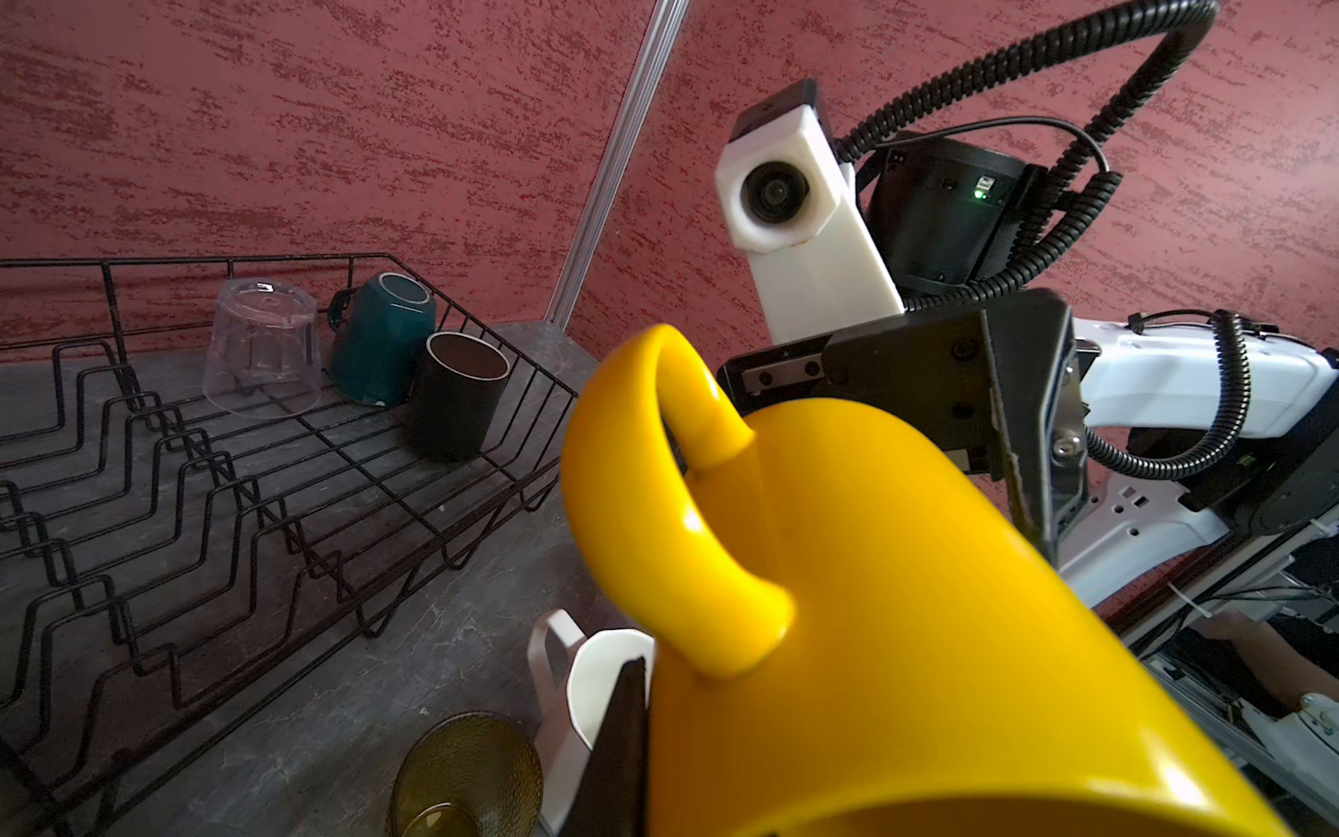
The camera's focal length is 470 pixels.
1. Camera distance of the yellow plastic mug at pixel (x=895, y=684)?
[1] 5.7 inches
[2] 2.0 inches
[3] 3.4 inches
[2]
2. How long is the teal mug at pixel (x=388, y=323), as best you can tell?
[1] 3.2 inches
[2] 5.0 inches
[2]
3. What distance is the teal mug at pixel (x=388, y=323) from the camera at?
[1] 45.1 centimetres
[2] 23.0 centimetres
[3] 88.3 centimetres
[1]
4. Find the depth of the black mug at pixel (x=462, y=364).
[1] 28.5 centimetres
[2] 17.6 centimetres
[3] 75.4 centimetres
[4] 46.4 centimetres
[4]
